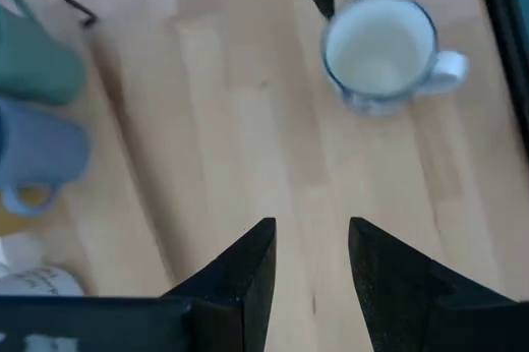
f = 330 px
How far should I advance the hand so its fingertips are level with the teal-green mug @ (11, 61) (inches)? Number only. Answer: 8.5
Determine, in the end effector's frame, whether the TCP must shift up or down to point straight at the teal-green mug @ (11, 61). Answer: up
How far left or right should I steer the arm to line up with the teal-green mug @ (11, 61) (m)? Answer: left 0.256
